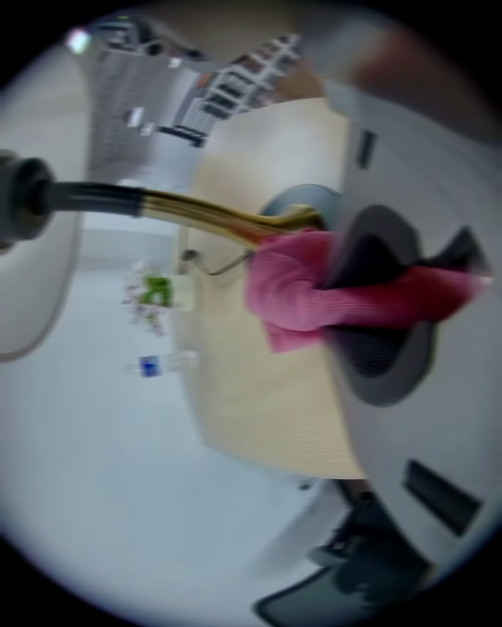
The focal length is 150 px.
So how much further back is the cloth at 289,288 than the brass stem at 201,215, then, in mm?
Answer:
24
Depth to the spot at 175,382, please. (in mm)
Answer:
680
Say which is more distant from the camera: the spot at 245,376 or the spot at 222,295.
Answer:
spot at 222,295
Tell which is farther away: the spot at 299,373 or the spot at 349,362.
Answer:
spot at 299,373
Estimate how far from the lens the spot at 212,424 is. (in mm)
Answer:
389
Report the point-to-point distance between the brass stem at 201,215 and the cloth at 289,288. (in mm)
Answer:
76
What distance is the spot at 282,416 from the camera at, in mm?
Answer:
179
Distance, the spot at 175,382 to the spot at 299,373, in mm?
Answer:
737
